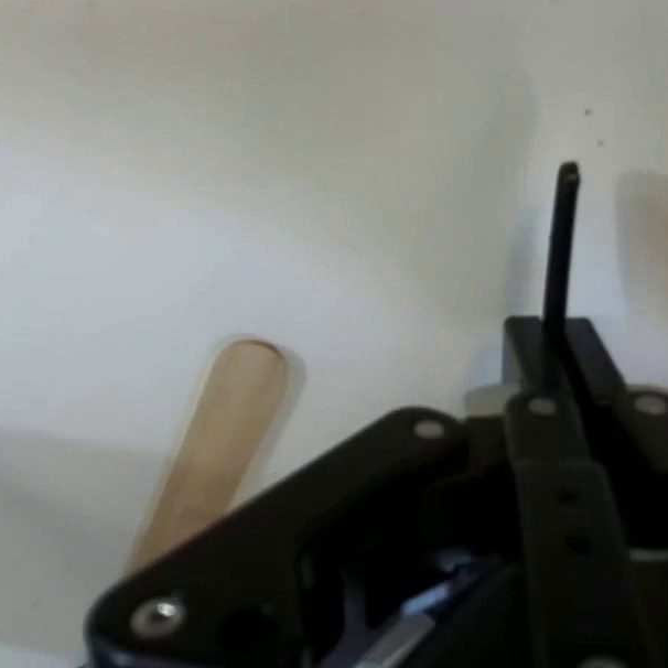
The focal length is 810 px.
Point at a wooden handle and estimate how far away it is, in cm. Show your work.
Position in the image: (246, 388)
Endpoints: (181, 450), (243, 476)
Apparent size = √((243 - 181)² + (476 - 450)²) = 67 px
True size ≈ 1.5 cm
Depth = focal length × true size / apparent size = 810 × 1.5 / 67 = 18.1 cm
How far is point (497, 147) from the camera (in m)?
0.155
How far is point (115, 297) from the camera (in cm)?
15.9
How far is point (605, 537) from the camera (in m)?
0.090
